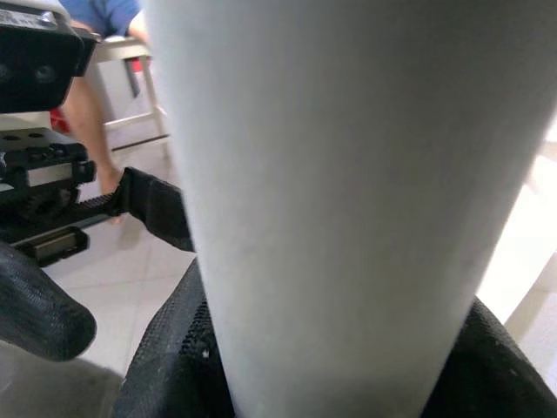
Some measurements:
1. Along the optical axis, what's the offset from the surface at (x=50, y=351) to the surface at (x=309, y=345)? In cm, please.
-4.2
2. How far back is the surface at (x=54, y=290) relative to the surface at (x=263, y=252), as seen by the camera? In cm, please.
5.4
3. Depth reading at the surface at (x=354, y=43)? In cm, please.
3.9
